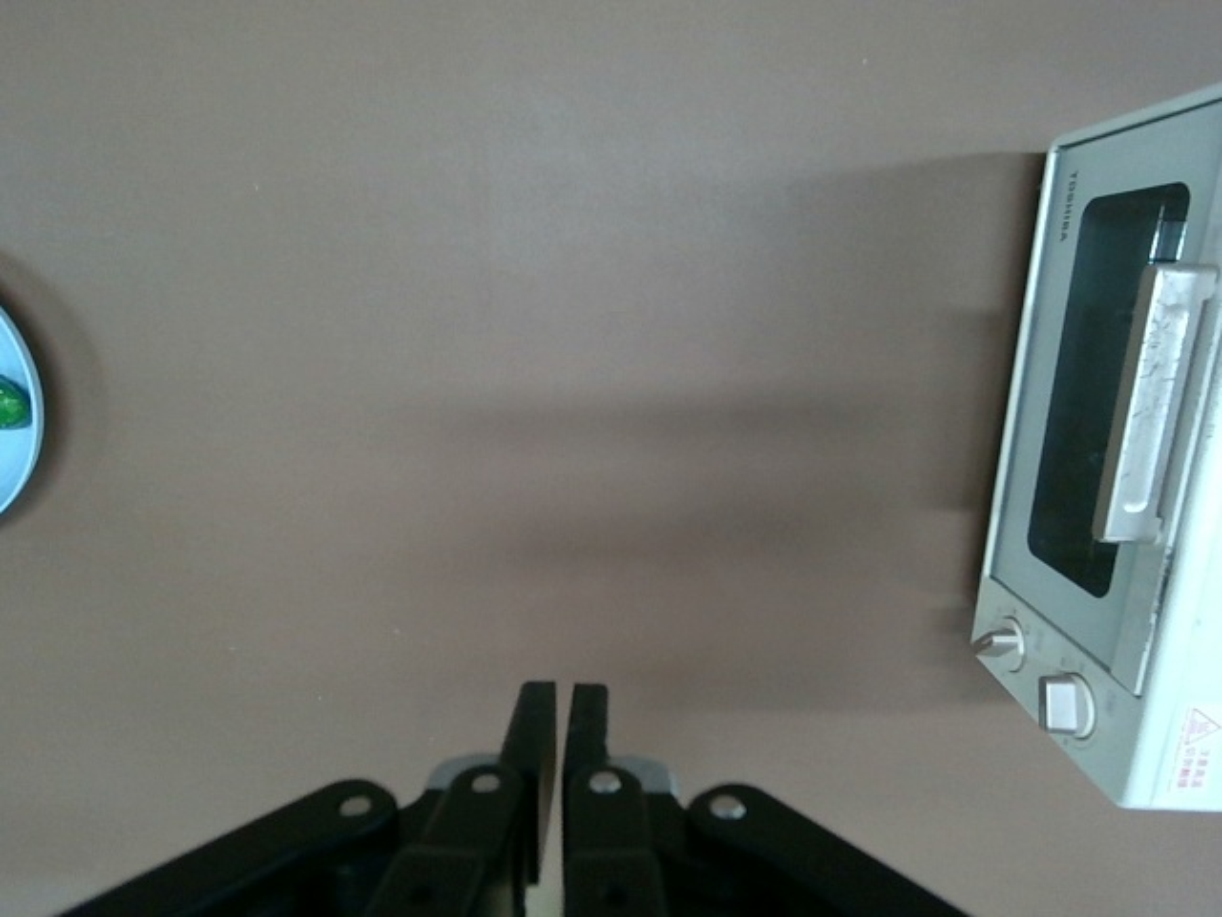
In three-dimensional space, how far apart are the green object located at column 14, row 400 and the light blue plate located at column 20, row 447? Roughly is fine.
roughly 4 centimeters
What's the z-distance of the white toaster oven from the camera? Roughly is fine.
I'd say 41 centimeters.
